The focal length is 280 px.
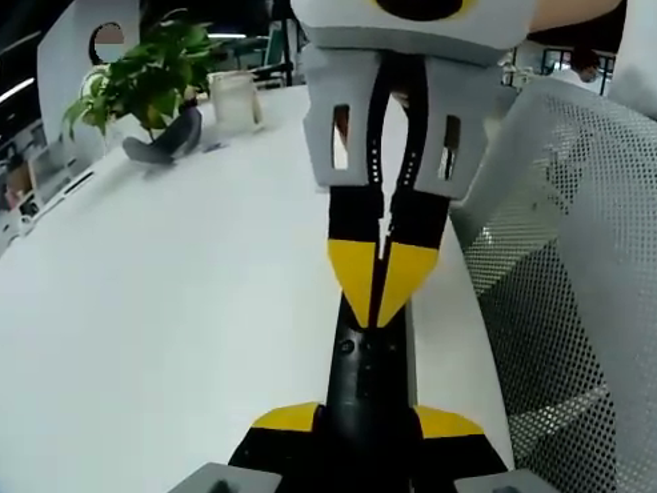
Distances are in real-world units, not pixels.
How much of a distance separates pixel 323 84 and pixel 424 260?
0.085m

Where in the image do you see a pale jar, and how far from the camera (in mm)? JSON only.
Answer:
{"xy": [237, 99], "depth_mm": 482}

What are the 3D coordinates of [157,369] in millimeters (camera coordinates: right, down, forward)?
(-114, 75, 146)

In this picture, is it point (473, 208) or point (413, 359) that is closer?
point (413, 359)

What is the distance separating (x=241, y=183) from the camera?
0.343 meters

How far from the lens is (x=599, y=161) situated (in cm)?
12.1

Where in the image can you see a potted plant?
(144, 76)

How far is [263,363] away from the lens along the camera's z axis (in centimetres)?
14.8

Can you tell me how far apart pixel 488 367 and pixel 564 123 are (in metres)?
0.195

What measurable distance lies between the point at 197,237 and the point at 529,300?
0.974 ft

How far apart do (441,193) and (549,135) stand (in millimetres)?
158

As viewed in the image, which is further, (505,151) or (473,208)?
(473,208)

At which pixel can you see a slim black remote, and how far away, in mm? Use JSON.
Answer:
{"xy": [367, 383], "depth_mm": 115}

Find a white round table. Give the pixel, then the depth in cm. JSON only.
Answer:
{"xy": [156, 309], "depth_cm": 18.6}

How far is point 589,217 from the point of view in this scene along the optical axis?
128mm

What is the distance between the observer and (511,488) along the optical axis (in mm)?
38

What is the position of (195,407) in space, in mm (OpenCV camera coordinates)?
(-78, 86, 126)

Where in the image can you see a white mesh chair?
(608, 297)

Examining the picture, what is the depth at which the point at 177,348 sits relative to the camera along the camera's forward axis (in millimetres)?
158

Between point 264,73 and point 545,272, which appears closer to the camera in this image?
point 545,272

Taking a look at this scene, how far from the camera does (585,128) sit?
13.0 centimetres

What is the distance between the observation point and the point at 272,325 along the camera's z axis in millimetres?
168
